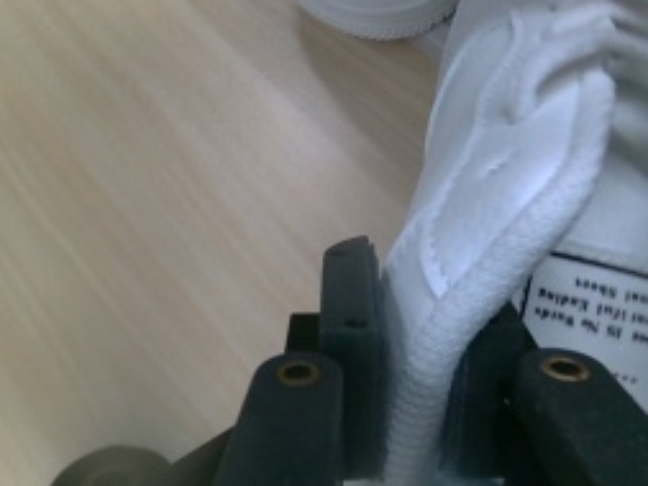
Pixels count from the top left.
quick q: the spot at pixel column 62, row 269 farther from cam than the spot at pixel column 567, row 147? Return a boolean.
Answer: true
quick q: the spot at pixel column 559, row 223 farther from cam than the spot at pixel column 390, row 234? Return a boolean.
Answer: false
quick q: the spot at pixel column 464, row 162 farther from cam than the spot at pixel column 6, row 262? Return a boolean.
Answer: false
In this picture, how far from the camera is the spot at pixel column 93, row 313 in millimeters? Roughly is fine.
Answer: 214 millimetres
How far is it from the spot at pixel column 567, row 147 over to the spot at pixel column 390, row 234 in millimeters? Roughly is fine.
Answer: 122 millimetres
Distance of the spot at pixel column 6, row 262 relative to the spot at pixel column 559, row 223 in millimeters? Roughly is fine.
Answer: 218 millimetres
